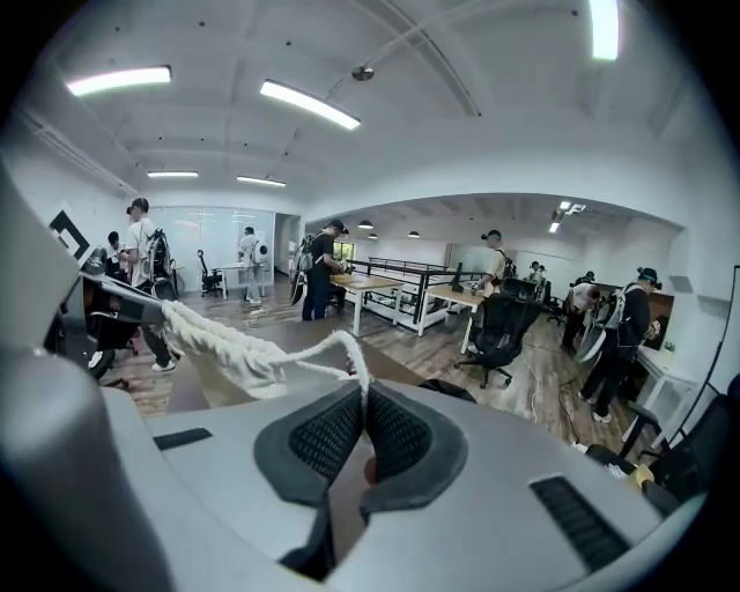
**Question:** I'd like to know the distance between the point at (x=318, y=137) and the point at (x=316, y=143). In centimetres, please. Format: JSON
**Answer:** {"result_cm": 26}

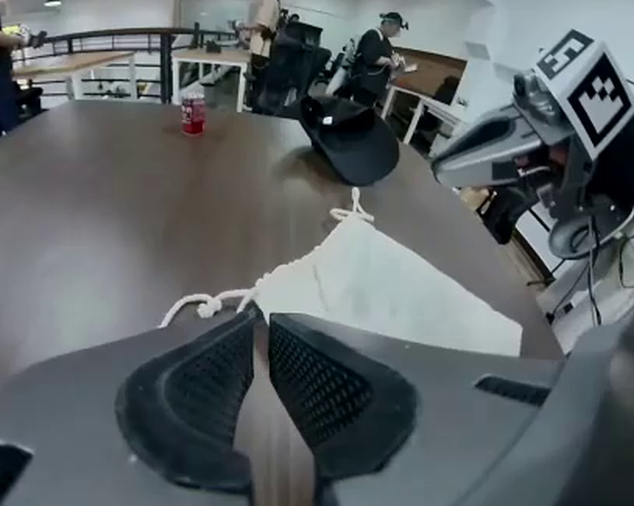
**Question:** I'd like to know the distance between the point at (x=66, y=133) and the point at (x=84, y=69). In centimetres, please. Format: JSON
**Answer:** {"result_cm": 151}

